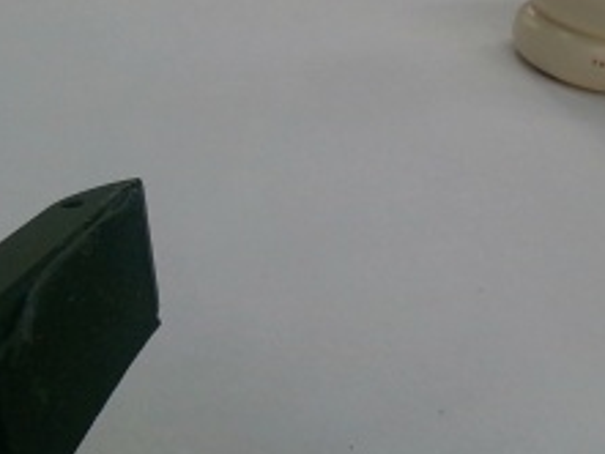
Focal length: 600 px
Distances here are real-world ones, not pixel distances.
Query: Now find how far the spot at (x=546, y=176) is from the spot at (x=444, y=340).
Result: 4.7 inches
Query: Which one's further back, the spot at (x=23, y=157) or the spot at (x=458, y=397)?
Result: the spot at (x=23, y=157)
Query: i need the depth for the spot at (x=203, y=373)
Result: 6.8 inches
